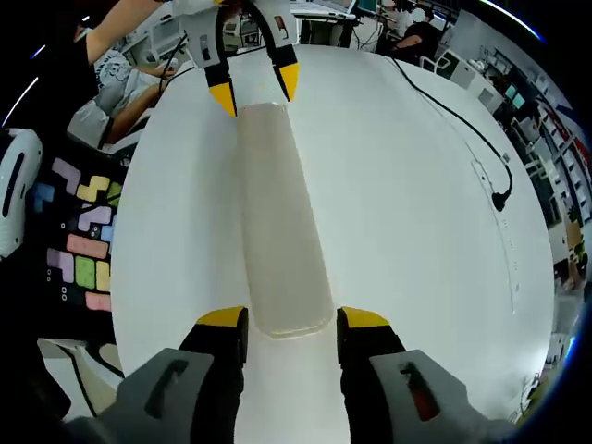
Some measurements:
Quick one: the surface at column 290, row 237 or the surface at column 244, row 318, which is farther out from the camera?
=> The surface at column 290, row 237
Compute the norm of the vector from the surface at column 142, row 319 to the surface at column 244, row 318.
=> Roughly 0.132 m
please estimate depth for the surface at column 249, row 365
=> Roughly 0.126 m
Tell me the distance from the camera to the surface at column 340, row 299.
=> Roughly 0.152 m
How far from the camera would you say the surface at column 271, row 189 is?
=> Roughly 0.159 m
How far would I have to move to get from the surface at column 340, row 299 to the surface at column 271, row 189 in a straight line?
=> Roughly 0.109 m
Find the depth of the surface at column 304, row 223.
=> Roughly 0.154 m
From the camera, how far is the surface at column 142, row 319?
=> Roughly 0.129 m
